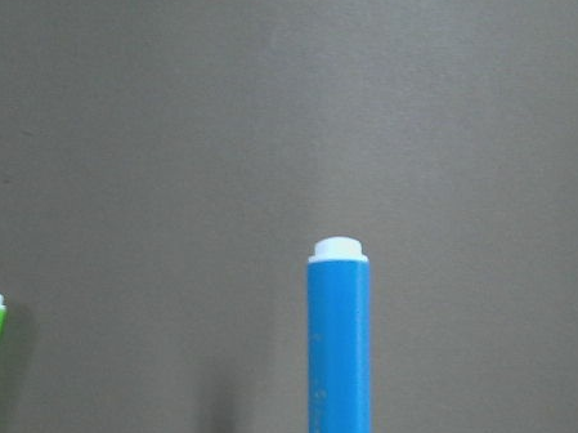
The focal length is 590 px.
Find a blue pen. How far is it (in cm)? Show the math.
Location: (336, 269)
Opposite edges: (309, 424), (369, 424)
Span in pixels = 369 - 309 = 60 px
Real span ~ 1.4 cm
Depth = focal length * real span / span in pixels = 590 * 1.4 / 60 = 13.8 cm
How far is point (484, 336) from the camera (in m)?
0.256
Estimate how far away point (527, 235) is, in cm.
26.0
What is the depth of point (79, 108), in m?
0.246
